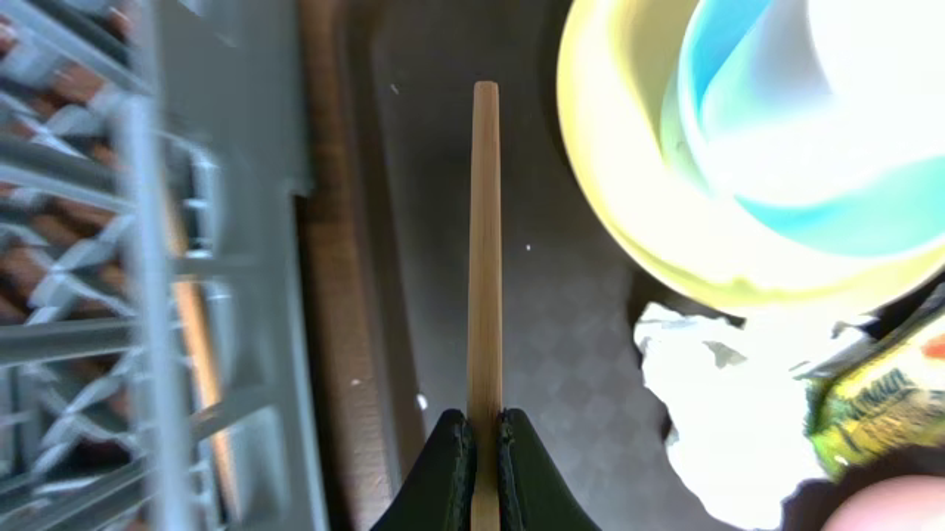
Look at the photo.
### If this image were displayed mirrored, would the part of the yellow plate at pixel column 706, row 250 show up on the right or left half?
Left.

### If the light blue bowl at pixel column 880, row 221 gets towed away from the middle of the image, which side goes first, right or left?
Right.

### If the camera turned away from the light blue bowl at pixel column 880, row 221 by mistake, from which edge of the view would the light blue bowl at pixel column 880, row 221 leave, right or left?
Right.

